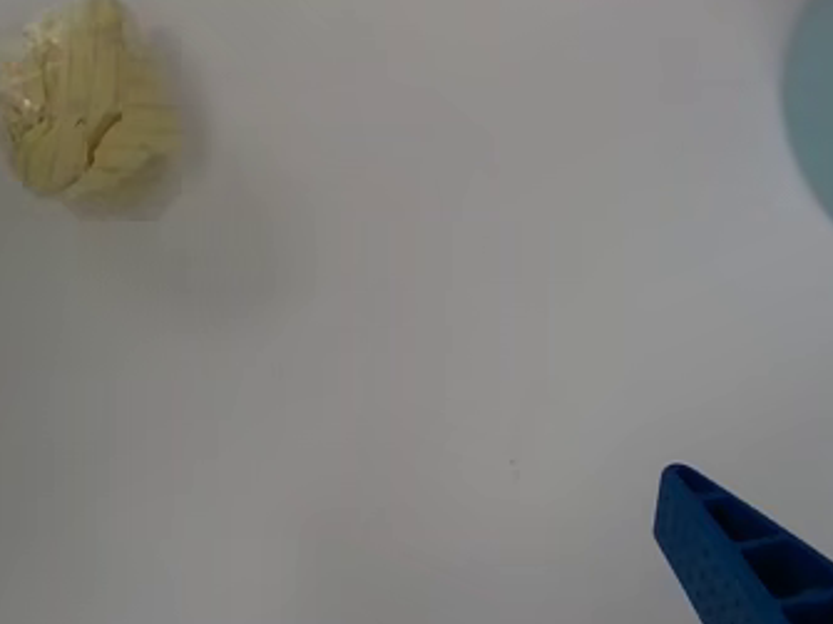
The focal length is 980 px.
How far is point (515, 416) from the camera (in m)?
0.342
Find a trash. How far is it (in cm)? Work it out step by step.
Location: (80, 100)
Edges: (6, 151), (168, 75)
Span in the image = sqrt((168 - 6)**2 + (151 - 75)**2) = 179 px
Actual span ~ 6.0 cm
Distance = focal length * actual span / span in the image = 980 * 6.0 / 179 = 32.8 cm
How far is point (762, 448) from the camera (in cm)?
33.7
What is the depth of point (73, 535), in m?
0.338
